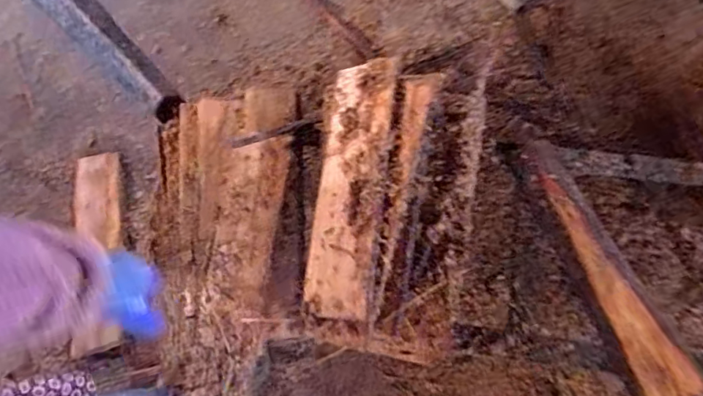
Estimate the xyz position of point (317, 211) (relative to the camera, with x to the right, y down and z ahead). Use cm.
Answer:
(-6.1, 2.4, 91.3)

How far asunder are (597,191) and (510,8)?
1.764ft

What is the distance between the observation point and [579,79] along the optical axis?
1.281 metres

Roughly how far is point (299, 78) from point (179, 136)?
0.432 meters

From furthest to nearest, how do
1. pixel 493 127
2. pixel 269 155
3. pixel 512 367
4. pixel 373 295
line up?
pixel 493 127 > pixel 512 367 > pixel 269 155 > pixel 373 295

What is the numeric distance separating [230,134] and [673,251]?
0.994m

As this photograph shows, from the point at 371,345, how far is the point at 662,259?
2.339ft

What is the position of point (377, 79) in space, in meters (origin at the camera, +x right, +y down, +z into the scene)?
(0.049, -0.223, 0.968)

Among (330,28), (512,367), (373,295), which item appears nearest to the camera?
(373,295)

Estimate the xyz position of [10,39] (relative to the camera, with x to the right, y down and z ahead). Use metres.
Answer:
(-0.995, -0.461, 1.497)

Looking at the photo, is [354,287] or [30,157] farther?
[30,157]

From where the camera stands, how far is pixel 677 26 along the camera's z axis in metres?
1.316

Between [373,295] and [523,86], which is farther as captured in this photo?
[523,86]

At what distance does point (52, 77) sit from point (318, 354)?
3.440 feet

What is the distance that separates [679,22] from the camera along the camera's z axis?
1.318m

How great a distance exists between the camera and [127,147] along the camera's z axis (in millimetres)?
1325

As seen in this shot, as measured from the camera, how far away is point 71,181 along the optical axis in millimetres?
1326

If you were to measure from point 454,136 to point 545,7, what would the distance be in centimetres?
63.5

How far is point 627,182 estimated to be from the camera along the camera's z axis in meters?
1.178

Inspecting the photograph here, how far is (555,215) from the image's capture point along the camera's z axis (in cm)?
95.5

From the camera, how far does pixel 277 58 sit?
1335 millimetres

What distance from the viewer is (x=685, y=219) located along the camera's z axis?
3.795ft

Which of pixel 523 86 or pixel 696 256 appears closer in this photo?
pixel 696 256
